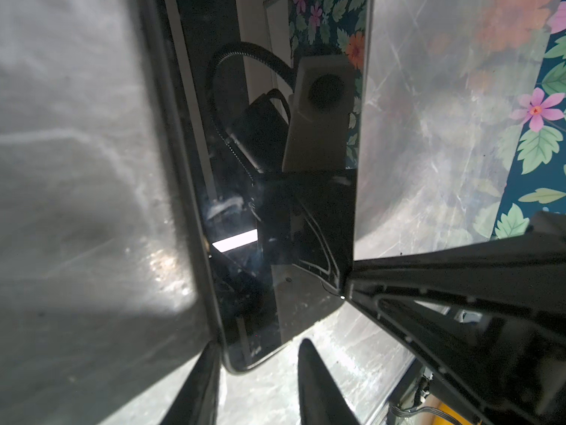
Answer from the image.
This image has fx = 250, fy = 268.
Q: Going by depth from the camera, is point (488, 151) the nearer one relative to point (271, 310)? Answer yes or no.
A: No.
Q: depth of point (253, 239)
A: Roughly 9.1 cm.
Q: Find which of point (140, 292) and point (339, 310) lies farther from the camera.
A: Point (339, 310).
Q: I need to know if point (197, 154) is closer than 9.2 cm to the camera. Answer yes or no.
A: Yes.
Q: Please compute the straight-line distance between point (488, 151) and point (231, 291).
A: Roughly 36.0 cm.
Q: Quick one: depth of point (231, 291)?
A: Roughly 9.2 cm.
